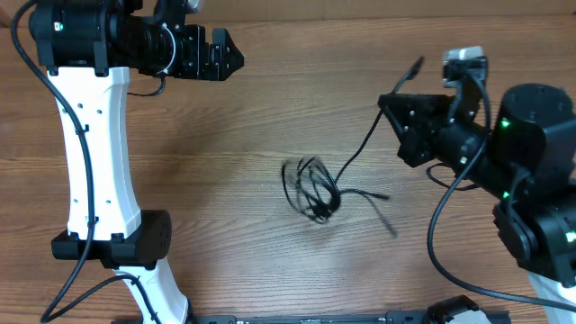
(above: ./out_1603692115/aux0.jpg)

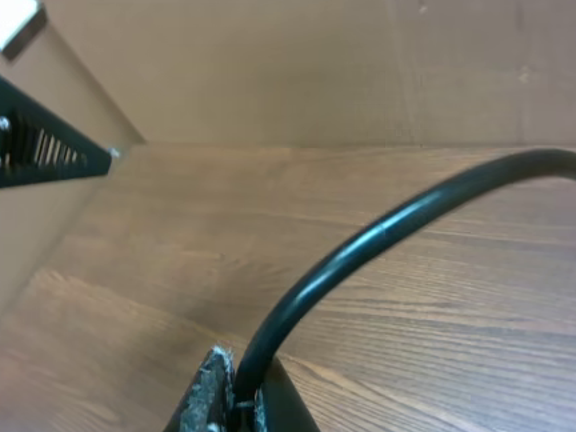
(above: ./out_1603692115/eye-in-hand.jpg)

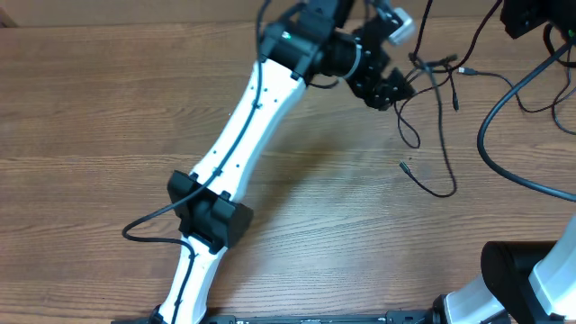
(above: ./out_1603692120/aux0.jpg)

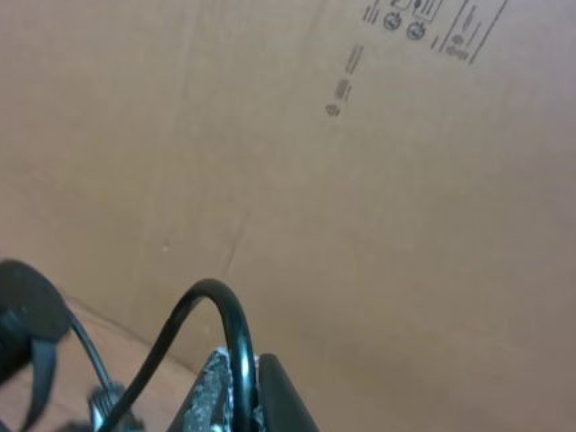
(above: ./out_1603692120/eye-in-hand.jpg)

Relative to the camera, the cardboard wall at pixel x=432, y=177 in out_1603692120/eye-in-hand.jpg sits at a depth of 18.2 inches.
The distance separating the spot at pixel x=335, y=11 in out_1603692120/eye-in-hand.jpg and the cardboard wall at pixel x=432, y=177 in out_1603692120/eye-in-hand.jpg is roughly 7.6 inches.
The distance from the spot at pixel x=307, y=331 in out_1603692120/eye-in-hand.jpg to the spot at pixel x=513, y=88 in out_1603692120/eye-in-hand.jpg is 15.5 inches.
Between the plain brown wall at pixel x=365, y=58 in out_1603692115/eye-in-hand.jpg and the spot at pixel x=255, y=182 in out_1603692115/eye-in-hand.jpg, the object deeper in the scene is the spot at pixel x=255, y=182 in out_1603692115/eye-in-hand.jpg.
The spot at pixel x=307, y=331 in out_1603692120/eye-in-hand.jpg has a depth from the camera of 24.4 inches.
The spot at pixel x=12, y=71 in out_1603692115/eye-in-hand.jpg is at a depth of 32.8 inches.
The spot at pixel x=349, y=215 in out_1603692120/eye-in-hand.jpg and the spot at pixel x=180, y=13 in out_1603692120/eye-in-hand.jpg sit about 11.8 inches from each other.
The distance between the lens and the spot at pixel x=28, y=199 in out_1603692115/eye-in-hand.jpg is 35.5 inches.
